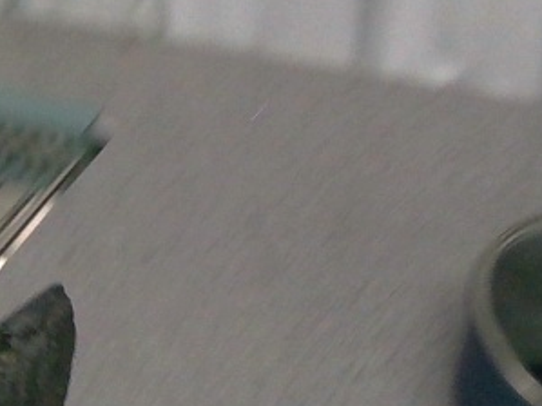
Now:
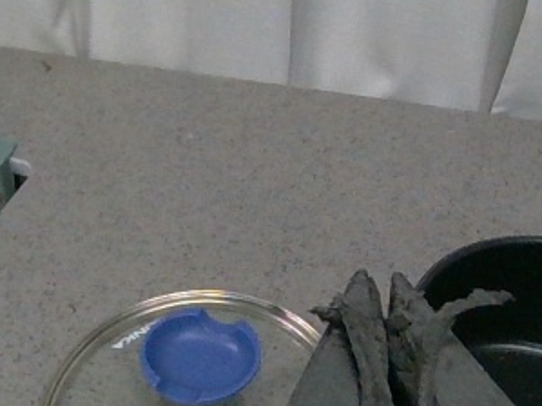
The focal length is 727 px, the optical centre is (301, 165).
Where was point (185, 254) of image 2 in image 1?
[251, 218]
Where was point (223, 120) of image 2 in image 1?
[291, 99]
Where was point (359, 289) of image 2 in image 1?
on the gripper
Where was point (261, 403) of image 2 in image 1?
[316, 352]
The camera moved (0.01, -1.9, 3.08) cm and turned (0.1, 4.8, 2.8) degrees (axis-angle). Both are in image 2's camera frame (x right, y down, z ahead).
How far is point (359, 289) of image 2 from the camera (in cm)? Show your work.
Same point in image 1: it moves with the camera, so can't triangulate
Depth ≈ 9.3 cm
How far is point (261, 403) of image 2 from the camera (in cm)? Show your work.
Same point in image 1: (316, 352)
Lens distortion: small
Without the rotation = (316, 352) rotated by (-0.1, -4.8, -2.8) degrees = (264, 354)
Shift in y = 354 - 403 = -49 px
Pixels from centre = 354 - 165 = 189 px
Depth = (focal length × move down - pixels from centre × move ahead) / shift = (727 × (-1.9) - 189 × 3.08) / (-49) = (-1381.3 - 582.12) / (-49) = -1963.42 / (-49) = 40.1 cm
